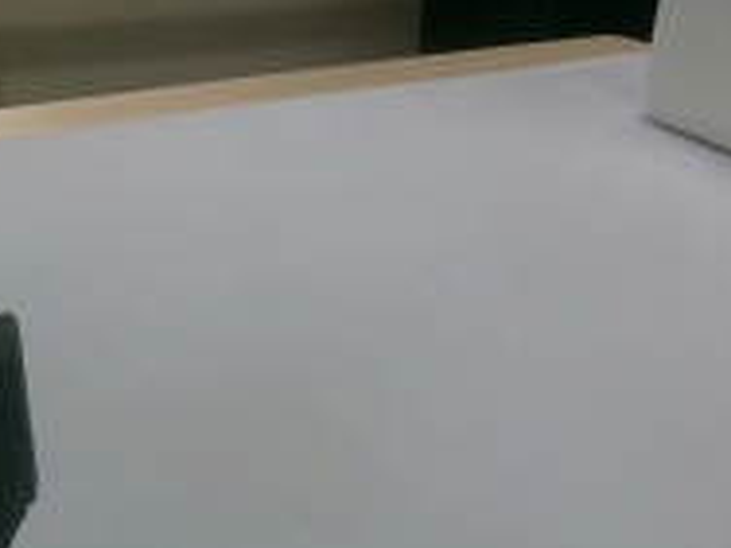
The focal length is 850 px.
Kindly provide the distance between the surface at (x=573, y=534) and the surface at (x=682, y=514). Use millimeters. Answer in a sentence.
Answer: I get 32 millimeters.
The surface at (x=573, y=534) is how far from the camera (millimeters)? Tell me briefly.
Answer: Depth: 212 millimeters.
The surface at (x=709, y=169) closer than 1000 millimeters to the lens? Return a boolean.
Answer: true
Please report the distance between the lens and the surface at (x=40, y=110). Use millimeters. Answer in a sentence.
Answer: That's 481 millimeters.
